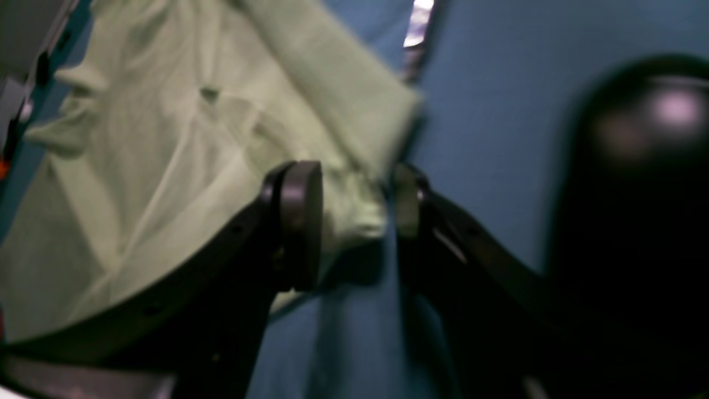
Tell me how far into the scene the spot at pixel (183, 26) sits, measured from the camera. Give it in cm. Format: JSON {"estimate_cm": 25.2}
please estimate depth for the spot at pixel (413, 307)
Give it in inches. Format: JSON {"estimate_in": 5.4}
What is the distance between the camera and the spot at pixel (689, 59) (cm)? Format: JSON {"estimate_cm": 10.0}
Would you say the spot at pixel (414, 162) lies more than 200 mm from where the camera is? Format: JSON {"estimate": false}
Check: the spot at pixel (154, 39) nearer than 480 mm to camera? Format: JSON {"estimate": true}
